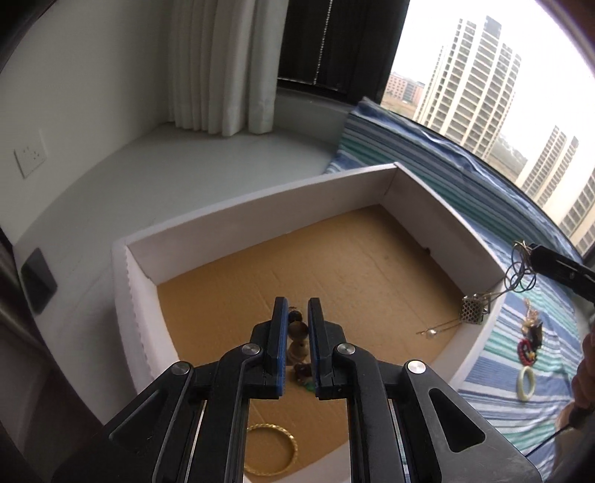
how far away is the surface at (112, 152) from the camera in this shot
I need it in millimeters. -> approx. 484 mm
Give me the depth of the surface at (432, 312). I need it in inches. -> approx. 12.0 in
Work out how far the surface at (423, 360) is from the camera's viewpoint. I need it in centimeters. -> approx. 25.4 cm
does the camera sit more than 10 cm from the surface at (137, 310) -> yep
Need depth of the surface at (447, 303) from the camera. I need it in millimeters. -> approx. 318 mm
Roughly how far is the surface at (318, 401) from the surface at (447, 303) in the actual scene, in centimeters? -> approx. 26.5 cm
